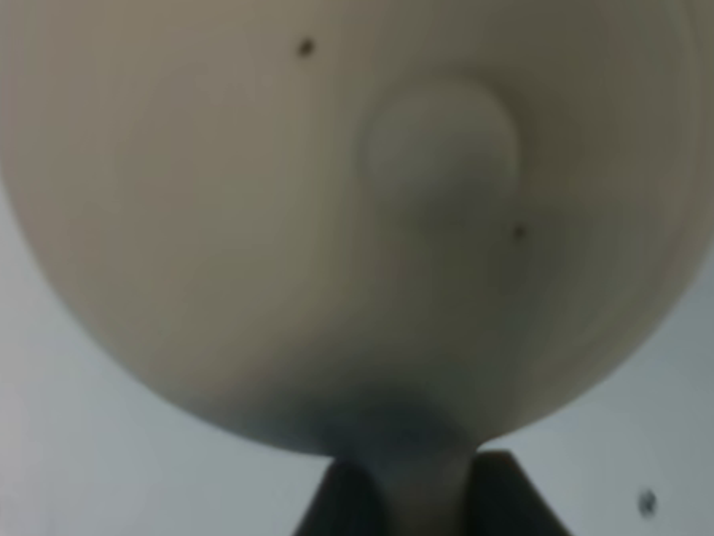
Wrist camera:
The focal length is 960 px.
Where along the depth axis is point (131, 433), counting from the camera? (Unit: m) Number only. 0.230
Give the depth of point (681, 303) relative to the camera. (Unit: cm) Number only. 26.1
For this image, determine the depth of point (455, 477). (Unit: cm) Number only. 10.7
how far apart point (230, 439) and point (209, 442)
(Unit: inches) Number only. 0.2
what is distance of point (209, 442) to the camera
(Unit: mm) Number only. 234
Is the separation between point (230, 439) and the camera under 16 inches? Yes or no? yes
